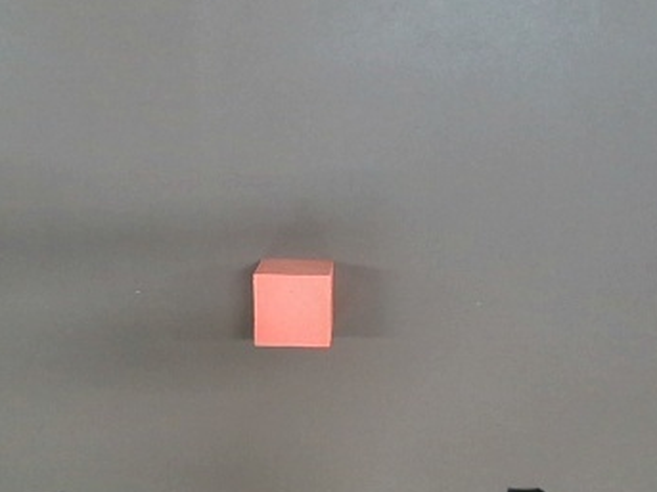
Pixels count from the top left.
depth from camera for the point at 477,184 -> The point at 477,184 sits about 626mm away.
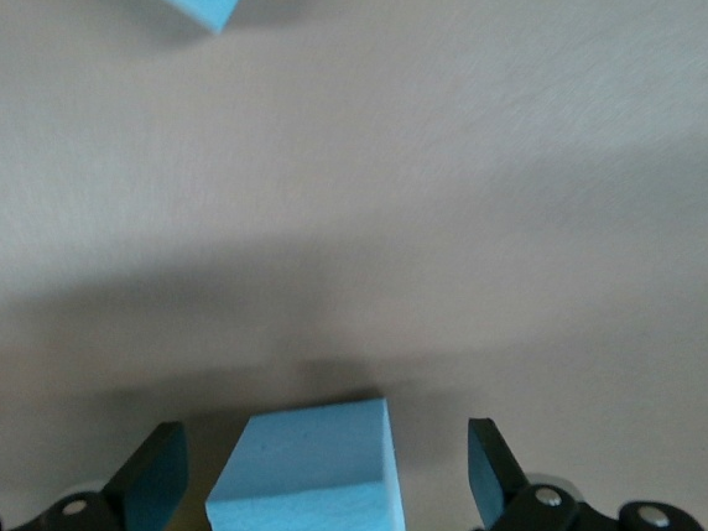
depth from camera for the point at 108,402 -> The point at 108,402 sits about 213mm away.
